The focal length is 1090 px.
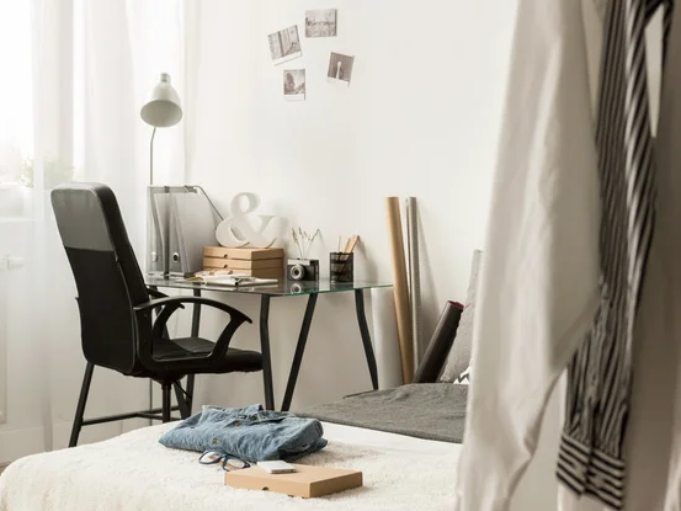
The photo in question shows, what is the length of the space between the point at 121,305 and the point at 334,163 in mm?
1082

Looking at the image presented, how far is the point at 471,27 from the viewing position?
3812 mm

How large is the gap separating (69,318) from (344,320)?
1095 mm

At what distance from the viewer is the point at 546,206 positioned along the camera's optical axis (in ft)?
2.92

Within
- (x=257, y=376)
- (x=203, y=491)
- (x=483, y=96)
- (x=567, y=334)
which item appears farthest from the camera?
(x=257, y=376)

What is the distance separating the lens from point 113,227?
351 centimetres

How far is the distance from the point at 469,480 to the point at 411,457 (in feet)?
4.63

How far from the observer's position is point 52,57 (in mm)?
4232

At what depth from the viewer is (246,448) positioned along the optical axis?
7.43 feet

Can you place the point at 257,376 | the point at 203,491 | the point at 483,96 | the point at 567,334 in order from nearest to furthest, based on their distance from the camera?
1. the point at 567,334
2. the point at 203,491
3. the point at 483,96
4. the point at 257,376

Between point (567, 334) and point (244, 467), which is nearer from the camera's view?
point (567, 334)

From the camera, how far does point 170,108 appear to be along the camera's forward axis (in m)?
4.29

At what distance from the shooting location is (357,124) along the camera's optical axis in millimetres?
4160

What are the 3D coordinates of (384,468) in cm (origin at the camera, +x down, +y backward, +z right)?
(43, -223, 9)

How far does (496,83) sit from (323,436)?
1655 millimetres

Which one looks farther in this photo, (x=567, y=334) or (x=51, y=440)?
(x=51, y=440)

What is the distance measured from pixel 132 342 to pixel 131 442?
44.0 inches

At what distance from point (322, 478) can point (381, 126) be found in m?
2.26

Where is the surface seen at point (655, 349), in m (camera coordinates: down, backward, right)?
(0.08, -0.92, 0.27)

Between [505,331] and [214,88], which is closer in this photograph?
[505,331]

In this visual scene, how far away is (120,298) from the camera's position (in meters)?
3.60

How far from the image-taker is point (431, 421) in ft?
8.84

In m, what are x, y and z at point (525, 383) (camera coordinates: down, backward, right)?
(0.10, -0.89, 0.15)
